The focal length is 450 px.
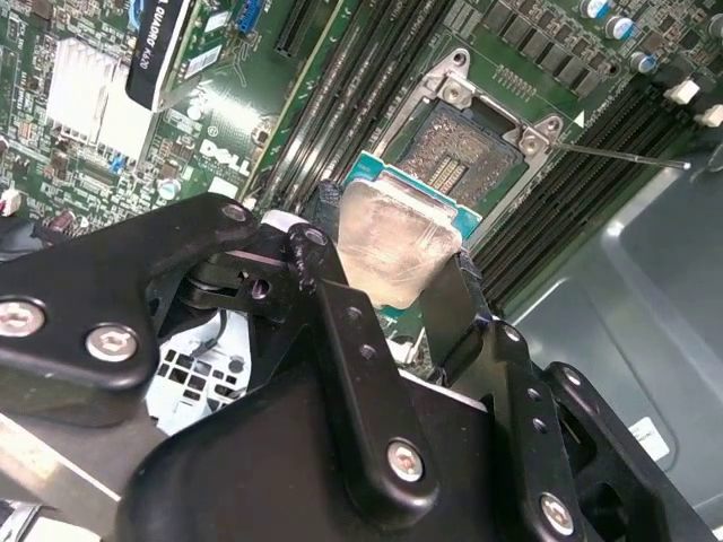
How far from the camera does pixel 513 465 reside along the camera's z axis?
0.242 ft

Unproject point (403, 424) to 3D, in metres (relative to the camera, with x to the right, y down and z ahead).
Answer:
(0.007, 0.023, 0.068)

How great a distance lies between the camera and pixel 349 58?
0.195m

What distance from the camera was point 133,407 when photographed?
0.060 metres

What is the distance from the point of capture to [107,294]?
67mm

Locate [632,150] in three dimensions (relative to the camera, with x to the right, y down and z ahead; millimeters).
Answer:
(133, -58, 217)

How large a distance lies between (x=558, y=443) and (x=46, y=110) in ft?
0.796

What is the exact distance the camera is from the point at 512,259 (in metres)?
0.255

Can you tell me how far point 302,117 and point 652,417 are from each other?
195mm

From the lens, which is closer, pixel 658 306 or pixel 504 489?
pixel 504 489

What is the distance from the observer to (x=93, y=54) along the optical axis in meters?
0.192

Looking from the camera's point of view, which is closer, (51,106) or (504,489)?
(504,489)

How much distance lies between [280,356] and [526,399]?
2.05 inches

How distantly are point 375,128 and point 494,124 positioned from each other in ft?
0.183

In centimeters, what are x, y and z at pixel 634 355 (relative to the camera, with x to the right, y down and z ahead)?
(12.1, 3.8, 19.5)

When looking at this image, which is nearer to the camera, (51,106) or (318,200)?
(318,200)

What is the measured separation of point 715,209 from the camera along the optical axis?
0.639 feet

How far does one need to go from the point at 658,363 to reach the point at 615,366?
0.020 m

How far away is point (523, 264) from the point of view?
25.7cm

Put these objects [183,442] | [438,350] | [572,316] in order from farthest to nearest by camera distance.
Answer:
[572,316] → [438,350] → [183,442]

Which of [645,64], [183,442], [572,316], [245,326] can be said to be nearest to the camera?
[183,442]

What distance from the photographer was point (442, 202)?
0.461 feet

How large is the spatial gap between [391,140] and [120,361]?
181 mm
